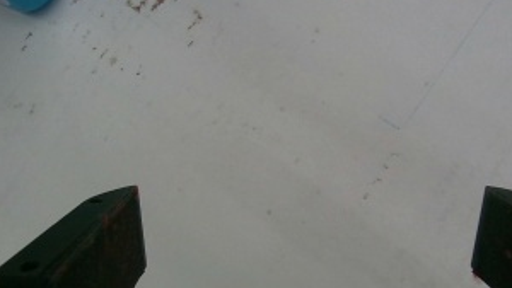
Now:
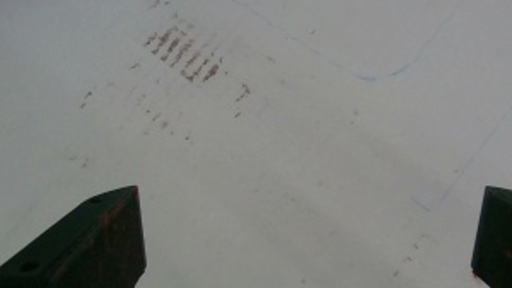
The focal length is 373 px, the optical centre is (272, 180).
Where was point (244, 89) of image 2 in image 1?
[196, 15]
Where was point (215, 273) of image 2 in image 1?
[177, 211]
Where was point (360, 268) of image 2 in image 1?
[328, 193]
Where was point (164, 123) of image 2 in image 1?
[113, 60]
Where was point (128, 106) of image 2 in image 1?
[73, 44]
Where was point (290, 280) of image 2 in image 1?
[256, 212]
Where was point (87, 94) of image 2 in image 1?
[27, 35]
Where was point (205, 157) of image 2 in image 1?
[159, 92]
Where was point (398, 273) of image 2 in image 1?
[367, 195]
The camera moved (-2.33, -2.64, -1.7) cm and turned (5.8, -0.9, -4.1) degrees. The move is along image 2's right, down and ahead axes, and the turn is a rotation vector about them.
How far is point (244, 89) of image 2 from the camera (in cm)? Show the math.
Match in image 1: (196, 15)
Lens distortion: small
With the camera's turn undone = (196, 15) rotated by (-5.8, 0.9, 4.1) degrees = (215, 54)
Shift in y = 54 - 89 = -35 px
Pixels from centre = 54 - 180 = -126 px
Depth = (focal length * move down - pixels from centre * move ahead) / shift = (373 * (-2.64) - (-126) * (-1.7)) / (-35) = (-984.72 - 214.2) / (-35) = -1198.92 / (-35) = 34.3 cm
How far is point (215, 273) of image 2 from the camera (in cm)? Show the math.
Match in image 1: (177, 211)
Lens distortion: small
With the camera's turn undone = (177, 211) rotated by (-5.8, 0.9, 4.1) degrees = (179, 242)
Shift in x = 179 - 215 = -36 px
Pixels from centre = 179 - 272 = -93 px
Depth = (focal length * move right - pixels from centre * move ahead) / shift = (373 * (-2.33) - (-93) * (-1.7)) / (-36) = (-869.09 - 158.1) / (-36) = -1027.19 / (-36) = 28.5 cm
